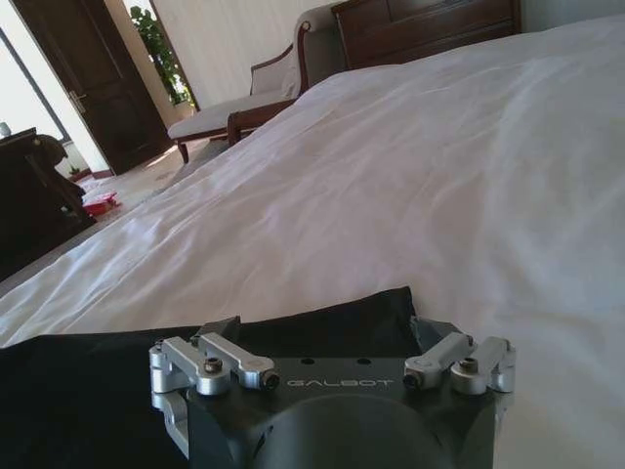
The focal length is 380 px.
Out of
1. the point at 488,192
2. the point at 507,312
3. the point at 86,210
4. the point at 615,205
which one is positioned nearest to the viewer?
the point at 507,312

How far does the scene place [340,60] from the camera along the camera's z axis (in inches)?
121.72

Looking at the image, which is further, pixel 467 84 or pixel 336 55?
pixel 336 55

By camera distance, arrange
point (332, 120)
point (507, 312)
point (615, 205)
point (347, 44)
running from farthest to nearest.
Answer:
point (347, 44) → point (332, 120) → point (615, 205) → point (507, 312)

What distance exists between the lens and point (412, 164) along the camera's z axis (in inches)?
19.95

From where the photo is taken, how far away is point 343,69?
314.6 cm

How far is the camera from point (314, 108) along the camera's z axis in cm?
97.5

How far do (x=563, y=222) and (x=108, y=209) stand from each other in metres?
3.56

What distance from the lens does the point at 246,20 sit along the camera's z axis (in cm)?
354.0

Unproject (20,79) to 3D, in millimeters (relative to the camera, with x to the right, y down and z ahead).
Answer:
(-3129, -1725, 4137)

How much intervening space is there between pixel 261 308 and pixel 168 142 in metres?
5.20

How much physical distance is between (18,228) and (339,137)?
303.6 cm

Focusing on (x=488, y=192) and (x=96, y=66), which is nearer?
(x=488, y=192)

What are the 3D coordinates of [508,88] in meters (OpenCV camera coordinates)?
(0.344, -0.256, 0.650)

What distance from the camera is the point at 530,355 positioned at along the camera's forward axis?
0.785ft

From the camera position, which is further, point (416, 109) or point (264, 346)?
point (416, 109)

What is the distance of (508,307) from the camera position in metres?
0.28

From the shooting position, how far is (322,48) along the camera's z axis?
2.85 meters

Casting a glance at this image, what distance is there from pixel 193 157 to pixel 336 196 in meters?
3.77

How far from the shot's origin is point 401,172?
0.50 m

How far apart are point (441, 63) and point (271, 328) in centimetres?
91.6

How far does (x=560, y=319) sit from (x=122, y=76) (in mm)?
5304

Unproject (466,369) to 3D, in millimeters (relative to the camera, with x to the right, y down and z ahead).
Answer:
(52, 43, 125)
